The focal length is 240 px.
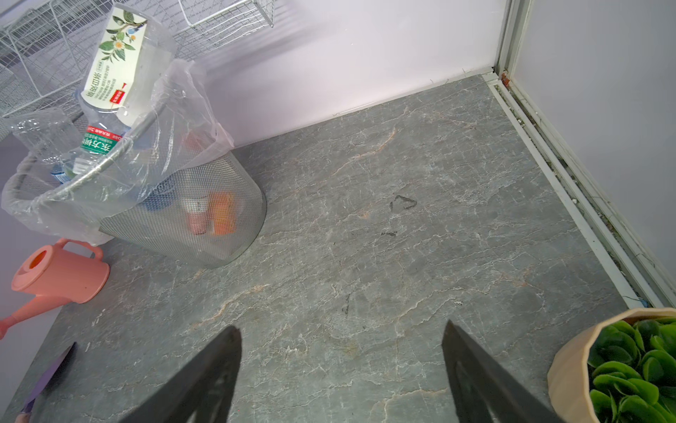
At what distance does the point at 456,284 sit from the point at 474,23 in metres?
0.520

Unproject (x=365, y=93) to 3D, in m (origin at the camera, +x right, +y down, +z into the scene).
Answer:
(0.064, -0.272, 0.630)

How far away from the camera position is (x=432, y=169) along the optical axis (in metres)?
0.465

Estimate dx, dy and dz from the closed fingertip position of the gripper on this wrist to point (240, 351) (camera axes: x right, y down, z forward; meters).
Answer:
(-0.040, 0.006, 0.002)

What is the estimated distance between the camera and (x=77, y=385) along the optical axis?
469mm

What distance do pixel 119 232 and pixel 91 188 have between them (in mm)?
102

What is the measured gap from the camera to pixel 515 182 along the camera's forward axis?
1.314ft

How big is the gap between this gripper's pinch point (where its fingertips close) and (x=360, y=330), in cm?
29.6

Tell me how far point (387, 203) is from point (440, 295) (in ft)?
0.581

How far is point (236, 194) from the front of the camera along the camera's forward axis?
18.18 inches

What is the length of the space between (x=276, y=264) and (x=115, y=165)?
0.278 meters

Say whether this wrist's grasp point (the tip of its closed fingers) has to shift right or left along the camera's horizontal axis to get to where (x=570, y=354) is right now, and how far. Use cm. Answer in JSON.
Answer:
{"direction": "right", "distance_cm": 20.7}

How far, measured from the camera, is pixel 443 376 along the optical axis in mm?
303

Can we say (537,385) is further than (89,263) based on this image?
No

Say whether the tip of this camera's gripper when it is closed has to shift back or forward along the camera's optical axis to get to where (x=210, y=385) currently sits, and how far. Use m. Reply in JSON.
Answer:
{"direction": "back", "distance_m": 0.017}

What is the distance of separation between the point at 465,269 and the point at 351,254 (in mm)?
182

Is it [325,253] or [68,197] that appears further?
[325,253]

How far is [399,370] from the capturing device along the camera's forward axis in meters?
0.319

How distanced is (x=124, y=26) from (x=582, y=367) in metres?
0.582

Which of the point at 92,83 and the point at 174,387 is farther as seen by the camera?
the point at 92,83

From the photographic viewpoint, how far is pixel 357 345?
34.9 cm

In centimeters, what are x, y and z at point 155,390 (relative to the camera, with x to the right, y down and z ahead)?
(-32.5, 30.4, 41.2)

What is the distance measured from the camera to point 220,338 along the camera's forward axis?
0.083 meters

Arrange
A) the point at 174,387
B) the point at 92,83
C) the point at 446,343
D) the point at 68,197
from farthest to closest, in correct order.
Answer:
1. the point at 92,83
2. the point at 68,197
3. the point at 446,343
4. the point at 174,387

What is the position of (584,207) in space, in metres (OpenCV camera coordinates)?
(0.371, 0.005, 0.362)

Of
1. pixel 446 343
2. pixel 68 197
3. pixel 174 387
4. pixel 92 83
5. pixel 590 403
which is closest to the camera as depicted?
pixel 174 387

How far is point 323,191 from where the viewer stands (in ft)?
1.710
